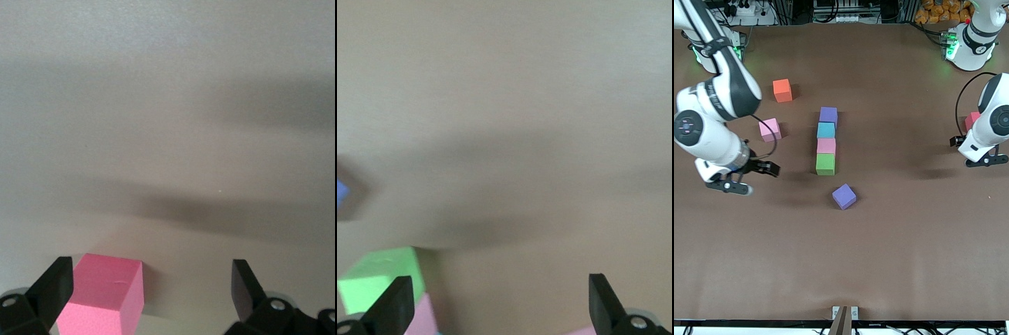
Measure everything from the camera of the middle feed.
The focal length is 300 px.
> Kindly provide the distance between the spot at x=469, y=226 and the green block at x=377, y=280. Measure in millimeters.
~106 millimeters
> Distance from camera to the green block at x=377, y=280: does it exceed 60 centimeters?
No
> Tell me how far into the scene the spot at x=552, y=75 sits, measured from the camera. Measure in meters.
~0.294 meters
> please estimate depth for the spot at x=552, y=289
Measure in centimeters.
~34.7 centimeters
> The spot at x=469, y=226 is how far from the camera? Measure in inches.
~13.7 inches
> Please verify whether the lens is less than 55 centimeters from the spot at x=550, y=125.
Yes
